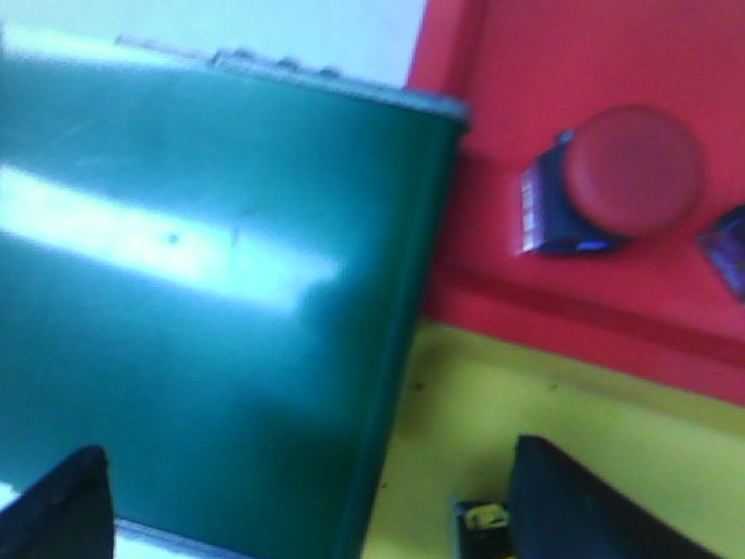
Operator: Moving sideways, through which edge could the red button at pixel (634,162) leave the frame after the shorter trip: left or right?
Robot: Right
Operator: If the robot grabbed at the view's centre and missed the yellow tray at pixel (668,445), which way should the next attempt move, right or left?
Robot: Right
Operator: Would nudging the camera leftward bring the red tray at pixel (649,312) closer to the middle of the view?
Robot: No
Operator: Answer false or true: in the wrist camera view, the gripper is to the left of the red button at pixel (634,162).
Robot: True
